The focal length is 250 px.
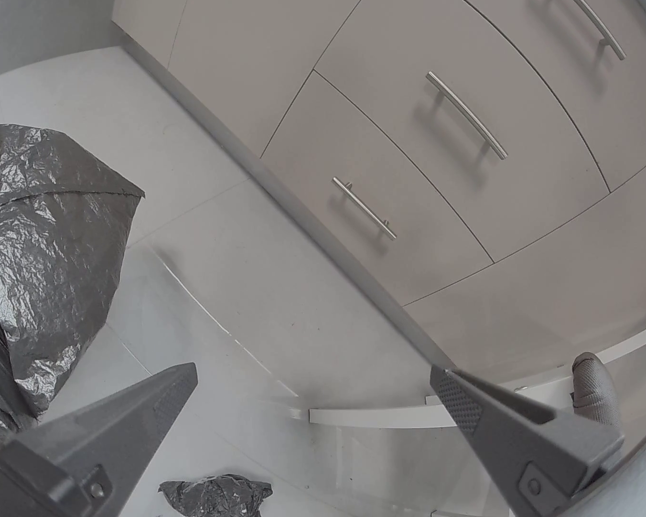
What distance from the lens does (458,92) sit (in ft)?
0.89

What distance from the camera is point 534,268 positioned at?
348mm

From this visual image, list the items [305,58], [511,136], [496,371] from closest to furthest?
[511,136] → [305,58] → [496,371]

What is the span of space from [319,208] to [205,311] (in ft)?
0.98

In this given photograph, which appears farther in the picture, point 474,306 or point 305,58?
point 474,306

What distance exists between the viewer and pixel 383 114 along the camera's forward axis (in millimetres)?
338

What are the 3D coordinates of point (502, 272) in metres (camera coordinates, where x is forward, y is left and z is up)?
(0.383, -0.318, -0.027)

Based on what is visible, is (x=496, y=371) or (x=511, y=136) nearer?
(x=511, y=136)

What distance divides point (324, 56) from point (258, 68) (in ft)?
0.46

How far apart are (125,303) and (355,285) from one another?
1.710 feet

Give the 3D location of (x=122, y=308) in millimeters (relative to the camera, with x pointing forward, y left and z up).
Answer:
(324, 325, -86)

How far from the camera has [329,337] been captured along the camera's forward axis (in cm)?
53.6

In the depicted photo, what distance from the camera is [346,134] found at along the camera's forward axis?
38.3 cm

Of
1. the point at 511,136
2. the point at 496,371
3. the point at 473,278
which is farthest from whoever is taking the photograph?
the point at 496,371

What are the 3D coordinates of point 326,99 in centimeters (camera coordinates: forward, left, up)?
(36.1, -0.9, 26.3)

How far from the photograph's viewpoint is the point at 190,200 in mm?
479

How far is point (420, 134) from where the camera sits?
331 millimetres

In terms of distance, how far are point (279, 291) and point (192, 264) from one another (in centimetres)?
18.5

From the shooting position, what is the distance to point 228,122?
1.553ft

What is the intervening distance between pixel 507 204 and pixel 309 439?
52.7 centimetres

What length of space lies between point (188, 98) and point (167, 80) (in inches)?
4.57

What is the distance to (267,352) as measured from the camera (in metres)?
0.44
